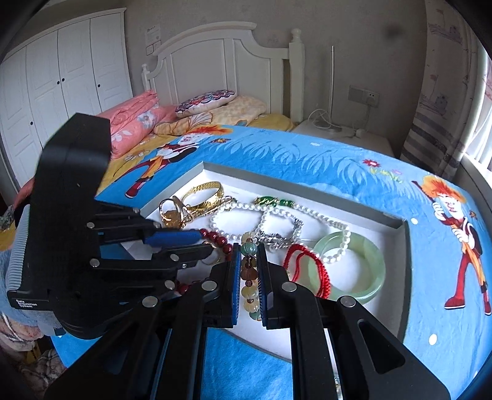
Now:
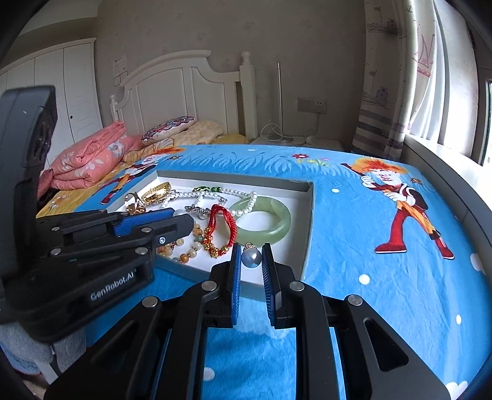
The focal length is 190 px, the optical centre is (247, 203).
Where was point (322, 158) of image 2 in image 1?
[394, 171]
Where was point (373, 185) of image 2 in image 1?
[443, 216]
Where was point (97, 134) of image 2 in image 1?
[127, 104]
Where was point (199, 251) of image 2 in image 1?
hidden
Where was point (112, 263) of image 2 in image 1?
on the gripper
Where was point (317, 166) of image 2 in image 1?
[391, 181]
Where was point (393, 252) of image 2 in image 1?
[456, 307]
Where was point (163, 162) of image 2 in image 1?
[206, 144]
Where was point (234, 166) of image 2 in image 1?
[300, 165]
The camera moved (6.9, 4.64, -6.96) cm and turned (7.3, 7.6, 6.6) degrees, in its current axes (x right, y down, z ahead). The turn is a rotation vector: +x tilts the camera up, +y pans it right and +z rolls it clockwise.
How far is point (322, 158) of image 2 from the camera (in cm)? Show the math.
Same point in image 1: (394, 171)
Lens distortion: too large to triangulate
Depth ~ 40.0 cm
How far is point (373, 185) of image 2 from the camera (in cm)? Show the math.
Same point in image 1: (443, 216)
Lens distortion: too large to triangulate
Depth ~ 29.6 cm
